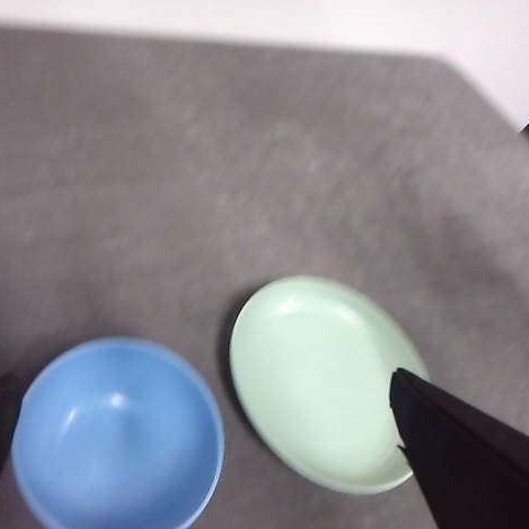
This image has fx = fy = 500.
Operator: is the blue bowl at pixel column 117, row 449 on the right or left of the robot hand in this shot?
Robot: left
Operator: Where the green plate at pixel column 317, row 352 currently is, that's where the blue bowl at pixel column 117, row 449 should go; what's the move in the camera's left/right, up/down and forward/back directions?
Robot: right 17.3 cm, then up 5.4 cm, then forward 10.4 cm
